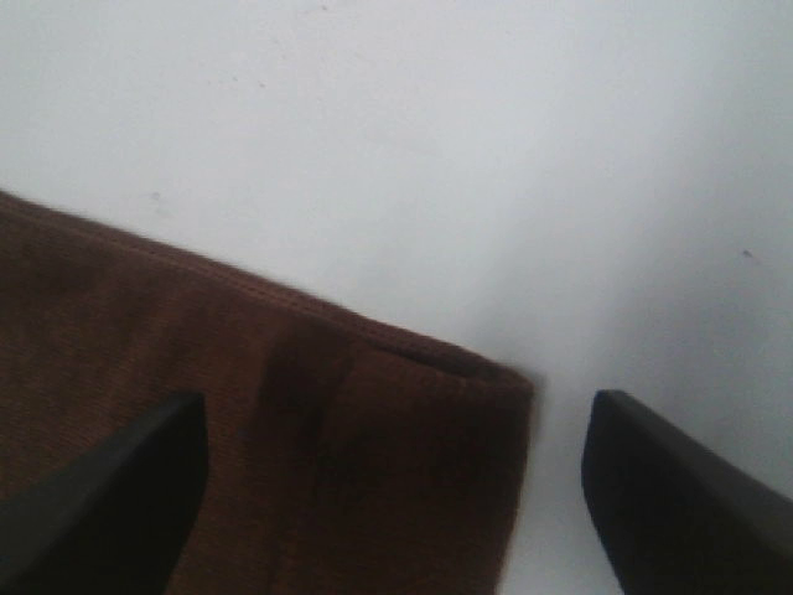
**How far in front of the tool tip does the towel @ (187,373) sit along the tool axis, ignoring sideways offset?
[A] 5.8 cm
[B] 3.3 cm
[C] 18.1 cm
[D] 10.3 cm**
B

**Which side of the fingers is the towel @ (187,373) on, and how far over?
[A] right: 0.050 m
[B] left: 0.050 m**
B

